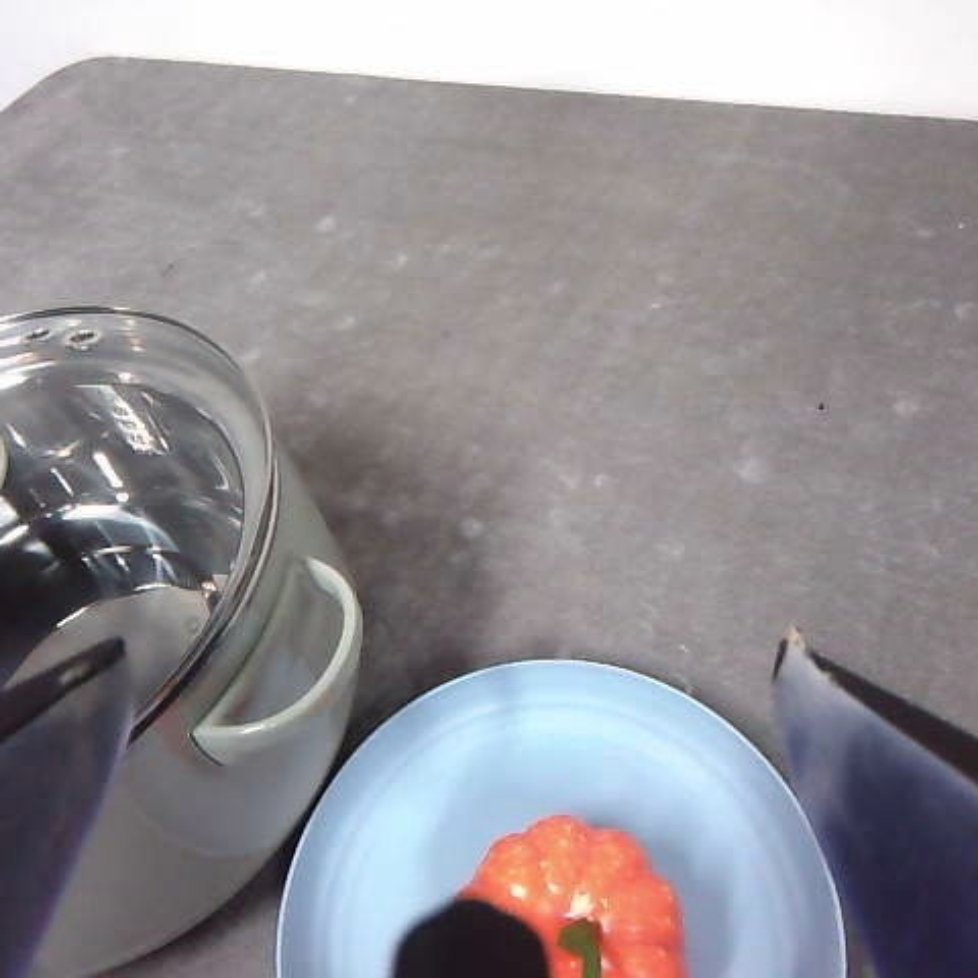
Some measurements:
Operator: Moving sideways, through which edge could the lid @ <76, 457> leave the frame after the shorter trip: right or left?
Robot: left
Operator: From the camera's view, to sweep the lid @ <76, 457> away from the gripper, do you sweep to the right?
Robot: no
